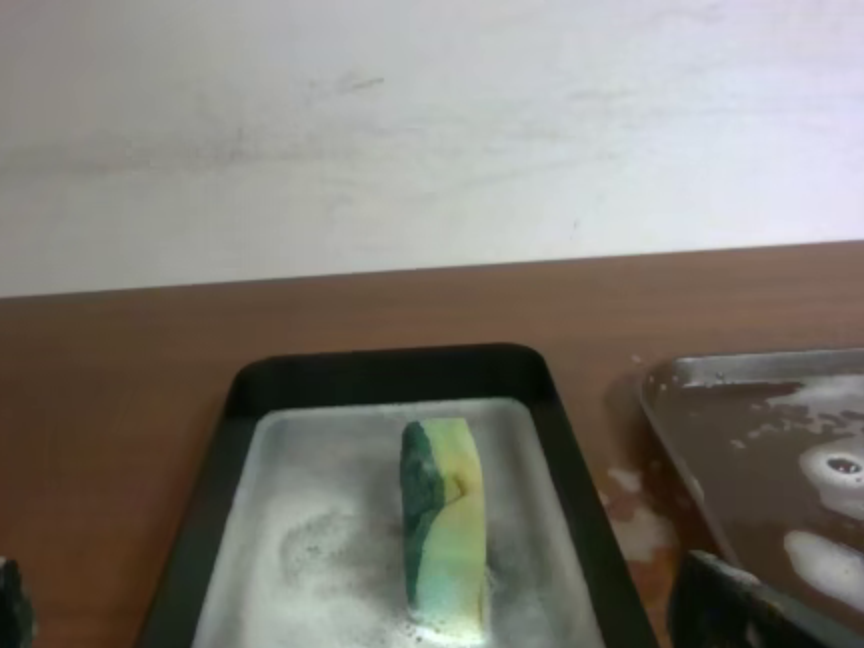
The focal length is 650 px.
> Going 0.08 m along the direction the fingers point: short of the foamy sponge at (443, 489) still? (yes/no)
Yes.
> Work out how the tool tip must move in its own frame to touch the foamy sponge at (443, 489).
Right: 4.0 cm; down: 10.7 cm; forward: 16.5 cm.
